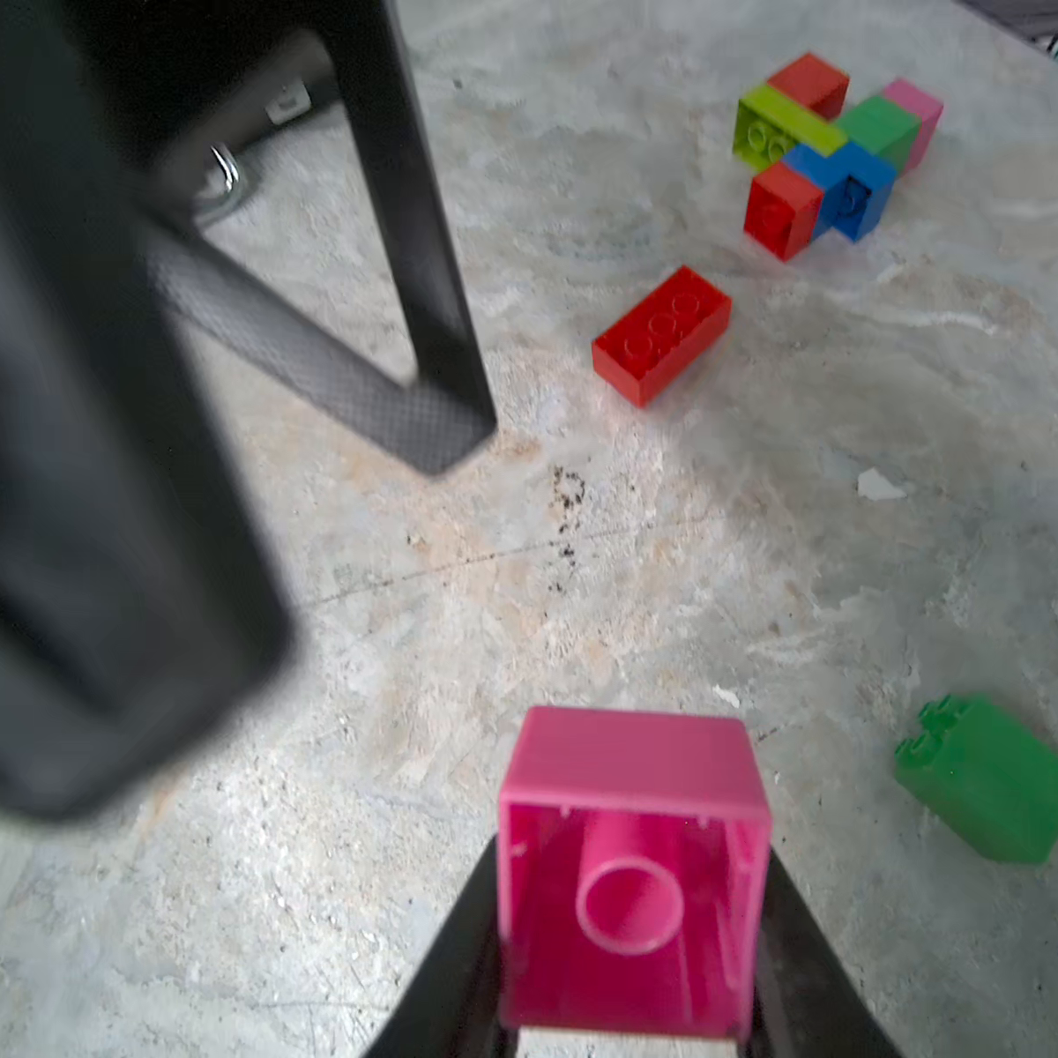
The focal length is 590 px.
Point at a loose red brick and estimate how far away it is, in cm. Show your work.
Position in the image: (662, 333)
Edges: (610, 384), (714, 285)
Size in the image = √((714 − 610)² + (384 − 285)²) = 144 px
Real size ≈ 7.2 cm
Depth = focal length × real size ÷ size in the image = 590 × 7.2 ÷ 144 = 29.5 cm
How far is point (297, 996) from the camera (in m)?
0.193
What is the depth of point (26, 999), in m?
0.195
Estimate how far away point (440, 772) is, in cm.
21.9
